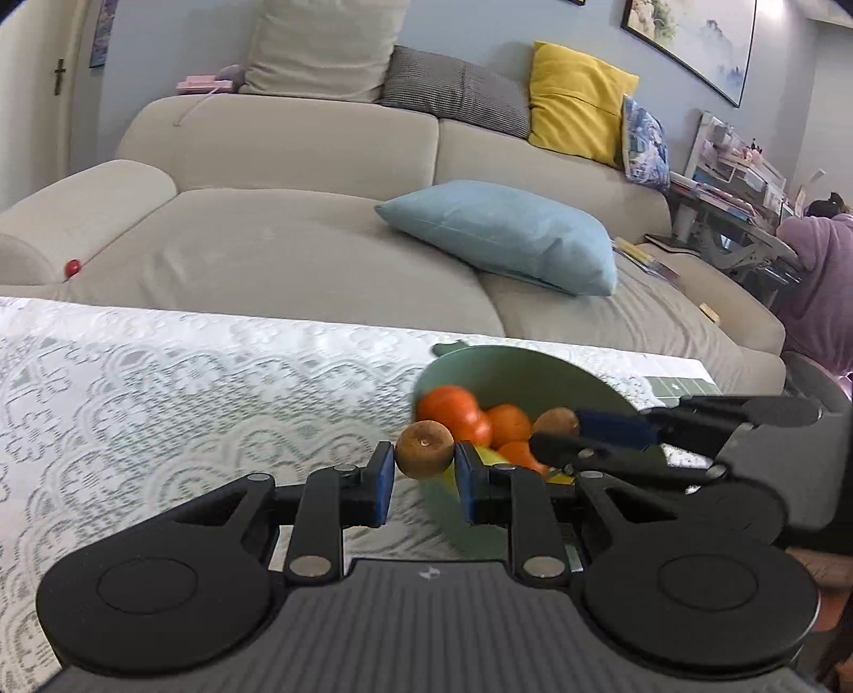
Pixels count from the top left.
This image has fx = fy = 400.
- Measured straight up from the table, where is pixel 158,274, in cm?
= 0.0
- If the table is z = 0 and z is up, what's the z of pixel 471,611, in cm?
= 18.8
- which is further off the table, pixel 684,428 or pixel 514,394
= pixel 684,428
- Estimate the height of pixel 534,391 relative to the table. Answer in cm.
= 5.1
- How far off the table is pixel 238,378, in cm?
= 0.0
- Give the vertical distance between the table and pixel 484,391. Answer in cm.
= 4.7
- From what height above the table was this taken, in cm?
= 24.6
